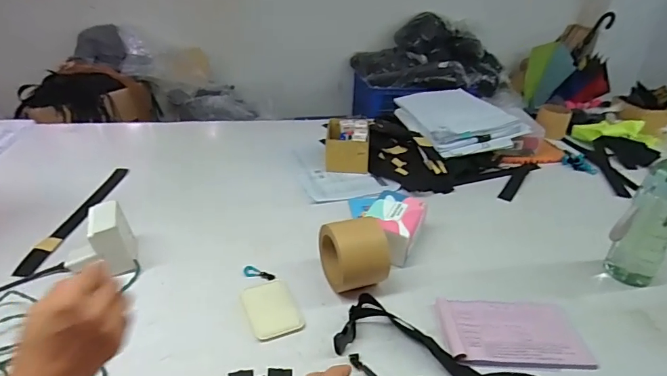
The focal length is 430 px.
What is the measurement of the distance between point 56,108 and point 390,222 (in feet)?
5.498

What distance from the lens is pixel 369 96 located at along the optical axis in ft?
6.868

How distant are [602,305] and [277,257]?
1.857 ft

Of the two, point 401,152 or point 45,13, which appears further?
point 45,13

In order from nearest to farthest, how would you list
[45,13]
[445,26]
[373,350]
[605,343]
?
[373,350] → [605,343] → [45,13] → [445,26]

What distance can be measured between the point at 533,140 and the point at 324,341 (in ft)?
2.461

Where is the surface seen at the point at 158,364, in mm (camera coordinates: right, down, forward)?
(-222, 223, 547)

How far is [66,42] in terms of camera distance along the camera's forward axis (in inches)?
75.18

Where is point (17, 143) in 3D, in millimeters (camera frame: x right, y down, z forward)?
(-770, -107, 1049)

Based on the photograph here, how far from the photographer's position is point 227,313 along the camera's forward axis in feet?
2.049

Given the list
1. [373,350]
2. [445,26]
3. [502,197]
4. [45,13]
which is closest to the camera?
[373,350]

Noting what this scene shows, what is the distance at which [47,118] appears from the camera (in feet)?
5.828

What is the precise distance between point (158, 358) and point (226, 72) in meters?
1.751

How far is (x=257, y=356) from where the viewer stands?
0.559m

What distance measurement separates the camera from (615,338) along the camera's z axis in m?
0.750

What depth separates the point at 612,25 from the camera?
201.9cm

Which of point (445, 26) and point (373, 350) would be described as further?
point (445, 26)

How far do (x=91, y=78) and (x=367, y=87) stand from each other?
3.993 feet

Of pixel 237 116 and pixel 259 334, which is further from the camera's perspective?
pixel 237 116

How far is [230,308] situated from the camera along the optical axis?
0.632 m

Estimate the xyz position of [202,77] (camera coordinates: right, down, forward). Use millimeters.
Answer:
(-614, -518, 2029)

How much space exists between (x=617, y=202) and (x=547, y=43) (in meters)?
1.550

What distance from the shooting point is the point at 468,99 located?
3.675 ft
